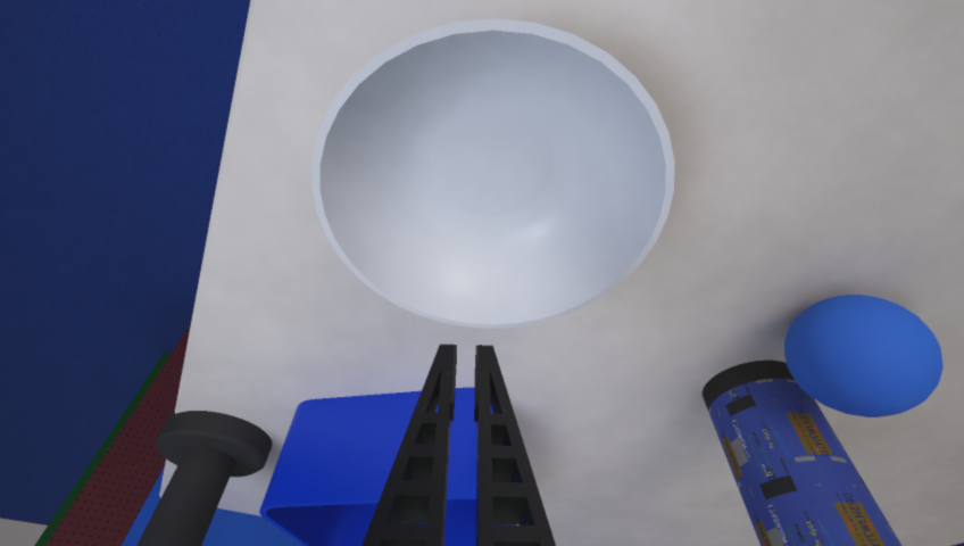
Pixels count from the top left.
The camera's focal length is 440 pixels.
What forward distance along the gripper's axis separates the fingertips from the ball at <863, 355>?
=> 5.9 cm
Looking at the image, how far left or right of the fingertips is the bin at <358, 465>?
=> 8.1 cm to the left
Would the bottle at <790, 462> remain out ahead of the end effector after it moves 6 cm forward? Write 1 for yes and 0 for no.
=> 0
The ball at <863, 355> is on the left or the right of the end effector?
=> right
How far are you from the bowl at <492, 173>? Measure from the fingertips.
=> 10.8 cm
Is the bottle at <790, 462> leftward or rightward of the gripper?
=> right
